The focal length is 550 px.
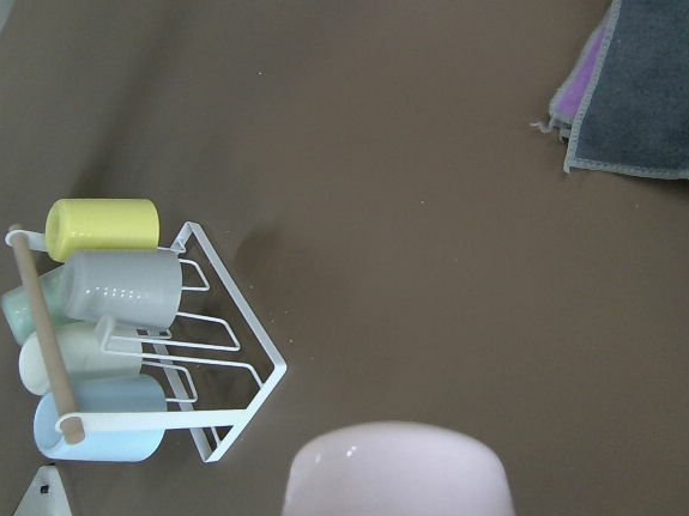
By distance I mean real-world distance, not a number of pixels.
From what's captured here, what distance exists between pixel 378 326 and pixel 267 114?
275 millimetres

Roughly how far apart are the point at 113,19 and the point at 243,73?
418mm

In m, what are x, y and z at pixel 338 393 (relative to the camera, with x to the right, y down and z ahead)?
(-0.005, 0.112, 0.462)

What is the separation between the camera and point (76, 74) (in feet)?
3.152

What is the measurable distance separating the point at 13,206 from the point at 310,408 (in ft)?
2.795

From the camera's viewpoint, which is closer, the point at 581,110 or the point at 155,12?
the point at 581,110

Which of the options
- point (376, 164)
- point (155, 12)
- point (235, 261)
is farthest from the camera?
point (155, 12)

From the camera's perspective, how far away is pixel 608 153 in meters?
0.347

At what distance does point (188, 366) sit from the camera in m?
0.602

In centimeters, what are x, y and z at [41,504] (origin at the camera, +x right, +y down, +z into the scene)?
(-39.2, 31.9, 72.0)

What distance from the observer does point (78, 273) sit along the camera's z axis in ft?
1.477

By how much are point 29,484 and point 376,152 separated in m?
0.707

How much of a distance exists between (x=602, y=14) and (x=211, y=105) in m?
0.445

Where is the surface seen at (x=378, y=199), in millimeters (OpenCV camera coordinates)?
(28, -50, 470)

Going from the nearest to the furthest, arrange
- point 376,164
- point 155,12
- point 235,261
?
point 376,164
point 235,261
point 155,12

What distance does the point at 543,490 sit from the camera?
13.58 inches

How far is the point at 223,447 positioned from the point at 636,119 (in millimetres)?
445

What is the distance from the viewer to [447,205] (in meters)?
0.424

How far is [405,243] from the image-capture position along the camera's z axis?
0.444 metres

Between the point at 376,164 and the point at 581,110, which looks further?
the point at 376,164

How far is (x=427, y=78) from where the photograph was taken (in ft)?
1.499

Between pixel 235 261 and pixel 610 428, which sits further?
pixel 235 261

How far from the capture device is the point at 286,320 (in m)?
0.516
